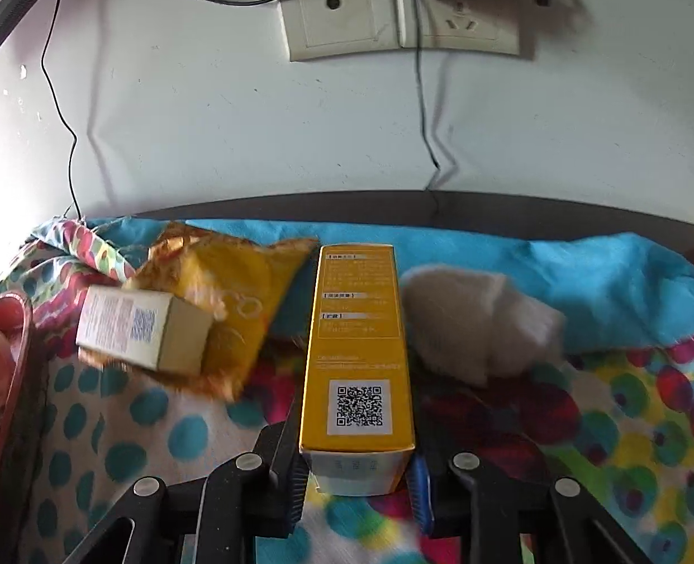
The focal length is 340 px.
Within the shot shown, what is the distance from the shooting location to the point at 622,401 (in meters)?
0.10

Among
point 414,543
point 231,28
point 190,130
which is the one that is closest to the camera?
point 414,543

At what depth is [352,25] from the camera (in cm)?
18.3

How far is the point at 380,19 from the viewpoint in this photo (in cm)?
17.8

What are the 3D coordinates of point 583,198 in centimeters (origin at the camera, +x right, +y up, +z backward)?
(21.5, 8.1, -25.5)

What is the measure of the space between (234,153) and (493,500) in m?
0.27

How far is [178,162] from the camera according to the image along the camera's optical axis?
9.93 inches

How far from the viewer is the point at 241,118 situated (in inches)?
9.06

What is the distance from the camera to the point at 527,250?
164 millimetres

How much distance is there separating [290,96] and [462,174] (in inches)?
5.70

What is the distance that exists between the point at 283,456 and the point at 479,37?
26.1 centimetres

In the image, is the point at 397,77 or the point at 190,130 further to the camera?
the point at 190,130

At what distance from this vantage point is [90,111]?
211mm

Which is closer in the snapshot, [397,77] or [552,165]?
[397,77]

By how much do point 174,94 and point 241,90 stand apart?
0.186ft

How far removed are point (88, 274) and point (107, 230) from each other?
0.04 metres

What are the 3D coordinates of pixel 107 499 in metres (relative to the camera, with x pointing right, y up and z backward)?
(-0.097, -0.084, -0.091)

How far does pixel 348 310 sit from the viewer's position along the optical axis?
0.318ft

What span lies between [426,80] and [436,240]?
0.12m

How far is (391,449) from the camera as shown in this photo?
0.07 meters

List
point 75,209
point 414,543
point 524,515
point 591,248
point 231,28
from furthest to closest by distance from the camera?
1. point 75,209
2. point 231,28
3. point 591,248
4. point 414,543
5. point 524,515

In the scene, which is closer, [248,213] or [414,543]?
[414,543]

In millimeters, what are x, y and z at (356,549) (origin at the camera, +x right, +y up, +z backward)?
(2, -77, -77)
